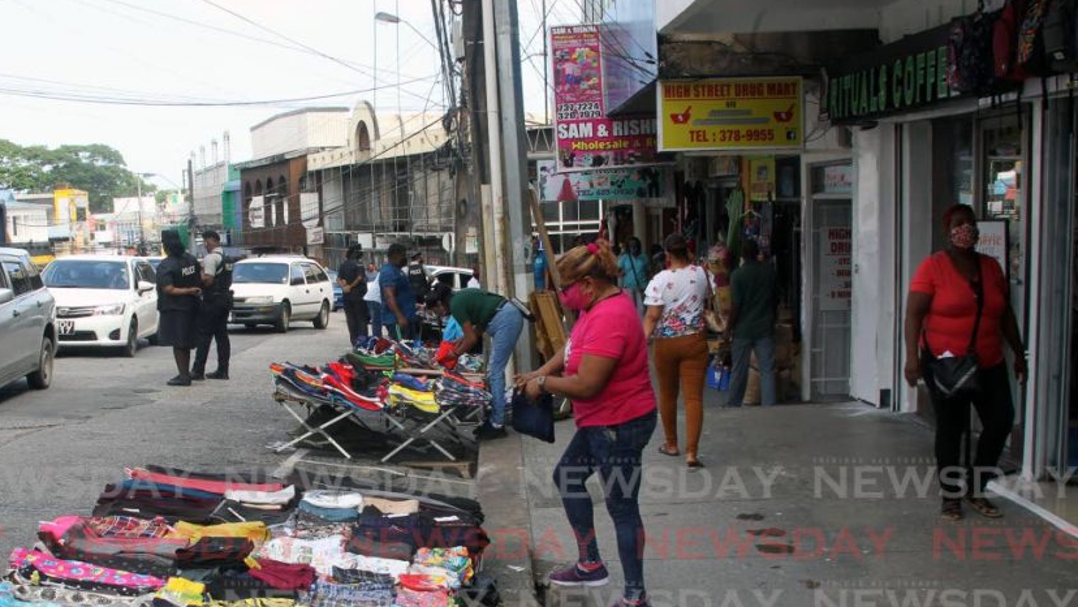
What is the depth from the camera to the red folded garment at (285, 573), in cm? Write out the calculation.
Opposite edges: (248, 570), (314, 580)
True span across the view ≈ 30.9 cm
Apparent span = √((314 - 248)² + (580 - 570)²) = 67 px
Focal length ≈ 1300 px
Distance from the camera = focal length × true span / apparent span = 1300 × 30.9 / 67 = 599.6 cm
